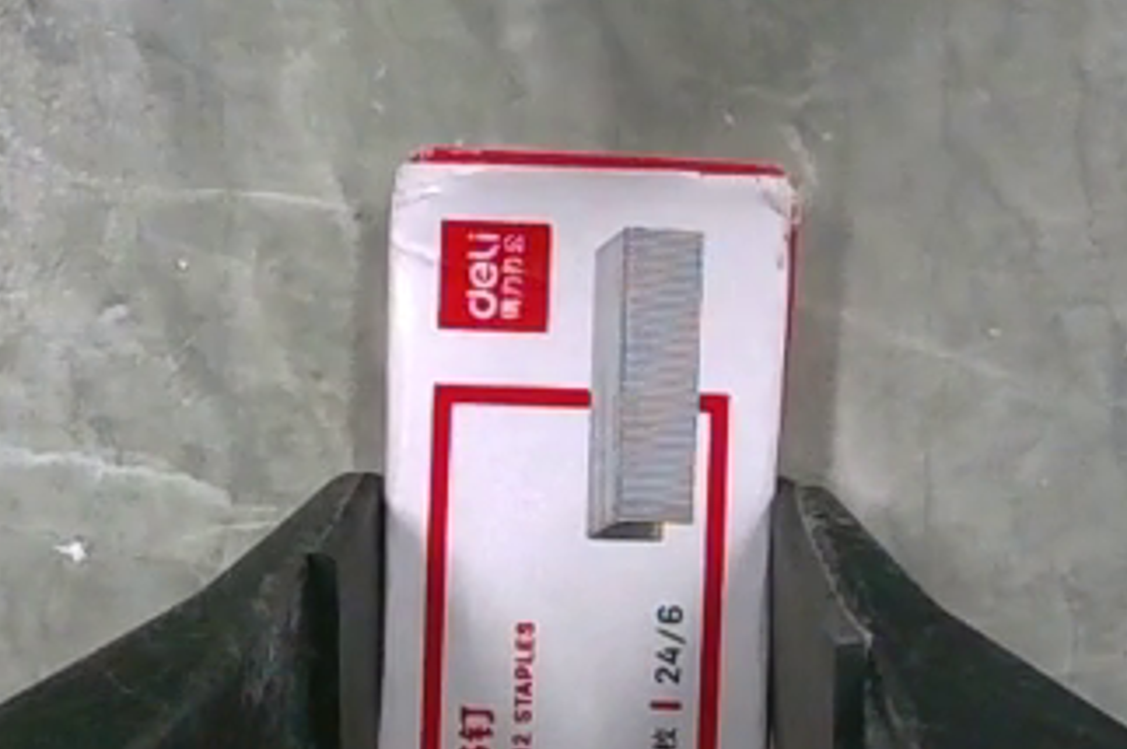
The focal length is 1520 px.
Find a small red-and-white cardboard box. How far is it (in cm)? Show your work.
Position in the image: (589, 271)
Edge pixels: (390, 528), (768, 545)
Span in the image = √((768 - 390)² + (545 - 528)²) = 378 px
True span ≈ 3.5 cm
Distance = focal length × true span / span in the image = 1520 × 3.5 / 378 = 14.1 cm
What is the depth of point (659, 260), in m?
0.140
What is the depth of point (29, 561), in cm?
15.3
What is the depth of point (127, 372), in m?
0.154
